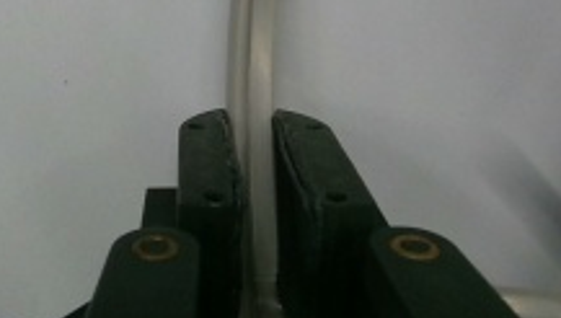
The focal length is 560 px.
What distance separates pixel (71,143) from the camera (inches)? 4.5 in.
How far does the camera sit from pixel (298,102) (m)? 0.103 m.
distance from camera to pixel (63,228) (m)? 0.110 m.
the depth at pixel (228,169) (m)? 0.080 m.
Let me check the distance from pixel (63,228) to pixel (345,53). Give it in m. 0.068 m.
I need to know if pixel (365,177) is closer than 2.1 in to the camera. No.
